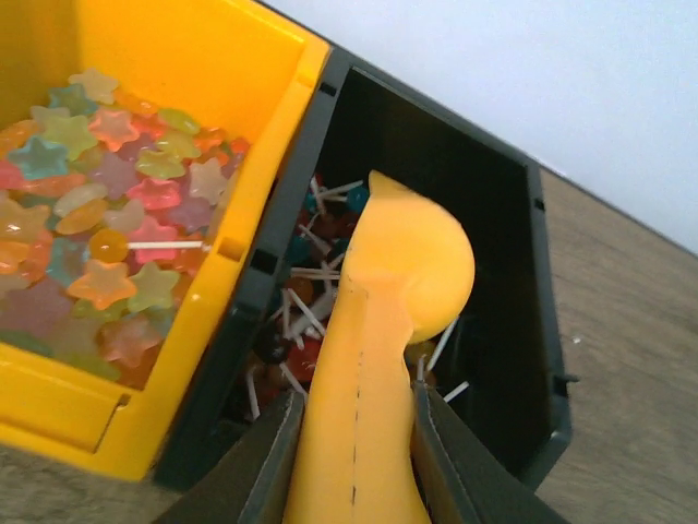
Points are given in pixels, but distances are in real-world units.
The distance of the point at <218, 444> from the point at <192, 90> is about 162 mm.
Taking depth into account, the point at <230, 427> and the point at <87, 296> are 77 mm apart.
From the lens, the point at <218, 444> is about 118 mm away.
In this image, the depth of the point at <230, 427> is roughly 121 mm.
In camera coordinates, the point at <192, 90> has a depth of 202 mm.
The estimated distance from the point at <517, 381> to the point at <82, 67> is 236 mm.
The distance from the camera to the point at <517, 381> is 165 mm.
